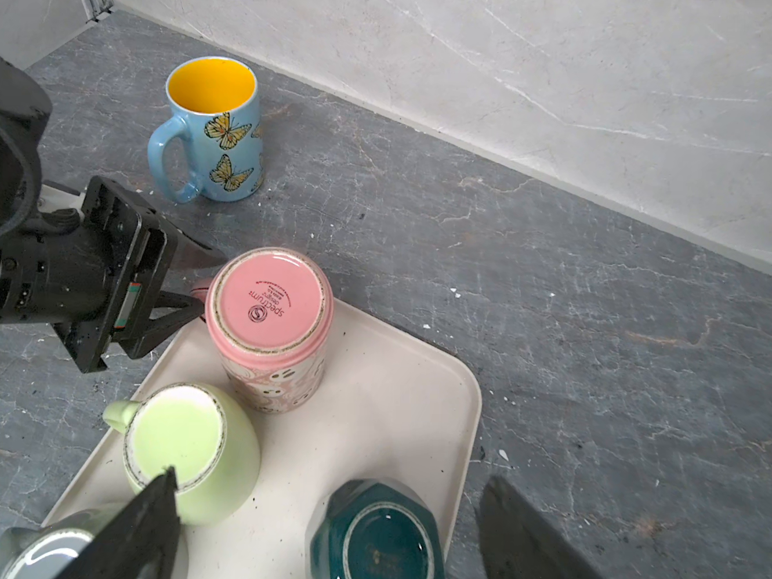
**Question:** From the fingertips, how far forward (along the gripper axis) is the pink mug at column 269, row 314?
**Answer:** ~0.151 meters

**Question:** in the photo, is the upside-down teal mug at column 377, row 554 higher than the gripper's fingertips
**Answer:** no

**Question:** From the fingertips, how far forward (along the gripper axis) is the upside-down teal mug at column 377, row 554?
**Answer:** ~0.055 meters

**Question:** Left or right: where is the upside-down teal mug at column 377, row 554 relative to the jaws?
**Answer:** right

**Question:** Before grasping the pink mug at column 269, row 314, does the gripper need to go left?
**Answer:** yes

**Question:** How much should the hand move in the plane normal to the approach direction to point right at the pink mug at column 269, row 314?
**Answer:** 0.044 meters left and 0.049 meters down

